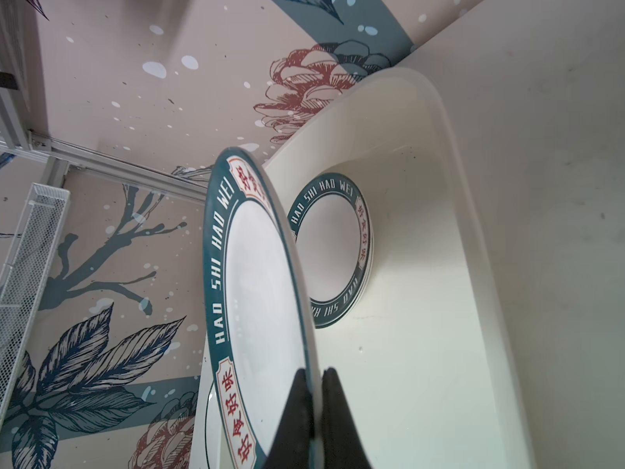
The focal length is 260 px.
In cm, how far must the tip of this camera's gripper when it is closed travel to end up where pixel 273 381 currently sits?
6.5

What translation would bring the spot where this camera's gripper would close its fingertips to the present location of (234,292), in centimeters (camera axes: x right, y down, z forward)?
(-5.9, -0.9, 10.2)

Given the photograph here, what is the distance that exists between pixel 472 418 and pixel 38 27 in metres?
0.635

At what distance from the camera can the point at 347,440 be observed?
0.064 meters

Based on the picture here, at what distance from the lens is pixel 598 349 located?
0.525 ft

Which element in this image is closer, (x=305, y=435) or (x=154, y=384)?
(x=305, y=435)

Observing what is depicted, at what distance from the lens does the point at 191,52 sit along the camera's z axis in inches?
14.51

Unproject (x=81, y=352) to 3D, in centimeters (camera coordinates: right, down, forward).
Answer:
(-49.4, 23.5, 57.1)

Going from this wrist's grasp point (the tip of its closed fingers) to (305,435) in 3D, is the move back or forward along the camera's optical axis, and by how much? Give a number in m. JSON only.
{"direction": "back", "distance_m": 0.029}

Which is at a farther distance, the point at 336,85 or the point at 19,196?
the point at 19,196

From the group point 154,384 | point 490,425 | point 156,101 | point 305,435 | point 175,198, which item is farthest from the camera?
point 175,198

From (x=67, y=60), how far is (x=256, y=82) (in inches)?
10.87

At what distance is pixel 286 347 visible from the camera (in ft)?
0.430

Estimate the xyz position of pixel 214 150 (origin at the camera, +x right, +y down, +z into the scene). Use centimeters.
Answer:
(-21.7, -17.5, 58.4)

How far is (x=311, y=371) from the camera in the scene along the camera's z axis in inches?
3.16

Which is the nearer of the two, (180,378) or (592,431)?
(592,431)

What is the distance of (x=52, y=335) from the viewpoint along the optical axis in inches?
21.57

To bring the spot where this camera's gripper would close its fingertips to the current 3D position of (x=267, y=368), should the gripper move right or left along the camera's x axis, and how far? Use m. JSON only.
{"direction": "left", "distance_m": 0.027}

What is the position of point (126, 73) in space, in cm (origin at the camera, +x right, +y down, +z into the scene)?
(-28.8, -23.4, 40.7)

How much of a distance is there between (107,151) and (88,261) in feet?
0.782

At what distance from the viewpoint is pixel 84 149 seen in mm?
599

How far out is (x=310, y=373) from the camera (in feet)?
0.263

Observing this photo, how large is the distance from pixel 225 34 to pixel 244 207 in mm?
300

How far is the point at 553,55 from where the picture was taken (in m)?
0.208

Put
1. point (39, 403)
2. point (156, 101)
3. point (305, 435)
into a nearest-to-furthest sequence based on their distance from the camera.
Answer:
point (305, 435) < point (156, 101) < point (39, 403)

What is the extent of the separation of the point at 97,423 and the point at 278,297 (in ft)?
2.322

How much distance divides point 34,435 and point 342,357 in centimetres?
64.0
